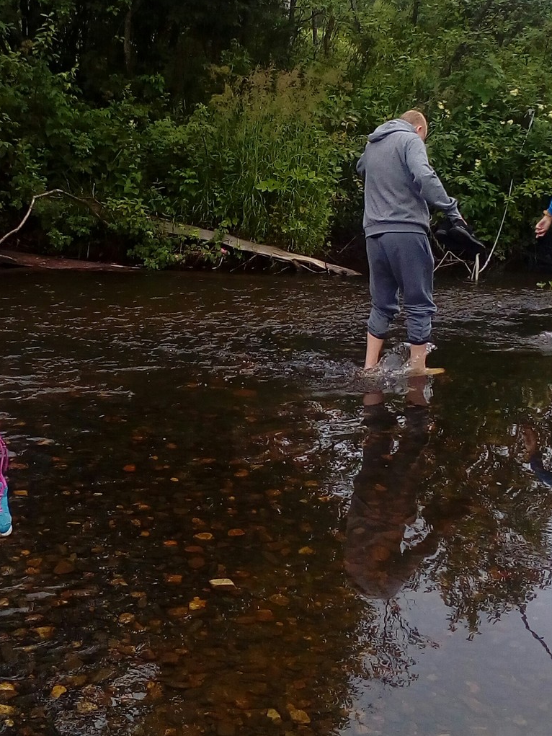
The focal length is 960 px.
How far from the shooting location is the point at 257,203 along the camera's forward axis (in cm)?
1394

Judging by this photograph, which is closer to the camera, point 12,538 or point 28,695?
point 28,695

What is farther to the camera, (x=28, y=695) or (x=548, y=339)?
(x=548, y=339)

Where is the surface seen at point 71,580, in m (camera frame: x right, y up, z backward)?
(-0.92, -0.94, -4.40)

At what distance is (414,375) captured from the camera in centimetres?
814

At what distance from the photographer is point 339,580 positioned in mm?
4603

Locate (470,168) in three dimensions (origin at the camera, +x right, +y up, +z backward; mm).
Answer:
(2957, 3066, -14768)

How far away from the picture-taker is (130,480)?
18.5 feet

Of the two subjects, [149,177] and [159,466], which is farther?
[149,177]

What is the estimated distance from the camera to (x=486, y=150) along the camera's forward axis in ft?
48.2

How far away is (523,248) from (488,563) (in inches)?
432

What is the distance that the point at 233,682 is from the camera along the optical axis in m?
3.74

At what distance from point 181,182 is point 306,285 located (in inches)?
108

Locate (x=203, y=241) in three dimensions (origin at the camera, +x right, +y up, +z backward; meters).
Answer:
(-1.06, 1.85, -13.88)

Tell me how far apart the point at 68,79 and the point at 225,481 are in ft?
33.9

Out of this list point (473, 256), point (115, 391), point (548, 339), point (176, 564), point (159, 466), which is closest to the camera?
point (176, 564)

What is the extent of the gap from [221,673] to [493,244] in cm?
1160

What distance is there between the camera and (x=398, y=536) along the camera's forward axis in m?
5.12

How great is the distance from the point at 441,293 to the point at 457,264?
6.21ft

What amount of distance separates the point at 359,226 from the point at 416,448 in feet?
28.8

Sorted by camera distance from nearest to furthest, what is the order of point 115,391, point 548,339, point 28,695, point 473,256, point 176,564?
point 28,695 < point 176,564 < point 115,391 < point 548,339 < point 473,256

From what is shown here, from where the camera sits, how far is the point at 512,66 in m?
16.6

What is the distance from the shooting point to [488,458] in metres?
6.35
